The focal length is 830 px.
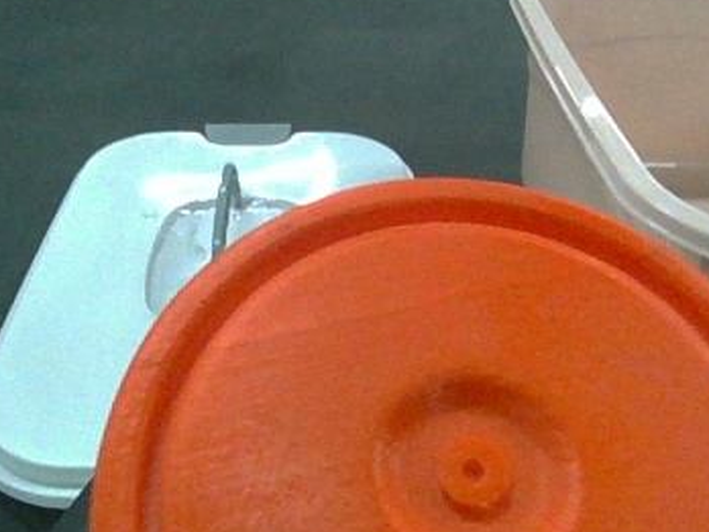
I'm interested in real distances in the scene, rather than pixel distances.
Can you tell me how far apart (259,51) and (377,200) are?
0.781m

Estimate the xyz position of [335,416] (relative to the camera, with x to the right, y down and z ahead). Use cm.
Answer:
(-0.2, 1.3, 7.3)

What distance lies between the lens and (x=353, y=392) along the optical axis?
0.073 metres

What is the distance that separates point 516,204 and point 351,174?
50.0 centimetres

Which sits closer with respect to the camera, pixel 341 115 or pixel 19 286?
pixel 19 286

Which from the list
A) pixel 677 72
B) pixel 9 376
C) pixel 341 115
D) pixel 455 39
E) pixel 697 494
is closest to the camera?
pixel 697 494

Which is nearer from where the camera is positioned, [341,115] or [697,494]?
[697,494]

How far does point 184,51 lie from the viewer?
2.664 feet

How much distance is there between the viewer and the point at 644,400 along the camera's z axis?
72 millimetres

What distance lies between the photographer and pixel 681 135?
1.837ft

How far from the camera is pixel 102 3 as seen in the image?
3.081ft

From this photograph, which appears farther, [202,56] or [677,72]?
[202,56]

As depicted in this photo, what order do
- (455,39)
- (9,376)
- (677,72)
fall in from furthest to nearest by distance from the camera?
(455,39)
(677,72)
(9,376)

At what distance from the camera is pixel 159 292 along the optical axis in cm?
45.4

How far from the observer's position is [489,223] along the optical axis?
0.237 ft

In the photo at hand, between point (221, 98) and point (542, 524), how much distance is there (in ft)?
2.248

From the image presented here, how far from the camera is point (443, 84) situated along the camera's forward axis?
76.3cm

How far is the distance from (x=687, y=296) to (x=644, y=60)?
0.513 meters

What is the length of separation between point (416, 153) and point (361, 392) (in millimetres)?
577

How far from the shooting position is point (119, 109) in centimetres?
69.4

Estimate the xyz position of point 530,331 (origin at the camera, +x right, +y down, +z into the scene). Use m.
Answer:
(0.015, 0.006, 0.073)

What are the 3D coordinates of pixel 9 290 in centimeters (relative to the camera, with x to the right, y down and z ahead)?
(-20.4, 1.4, 47.9)

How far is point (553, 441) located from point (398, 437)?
0.013 m
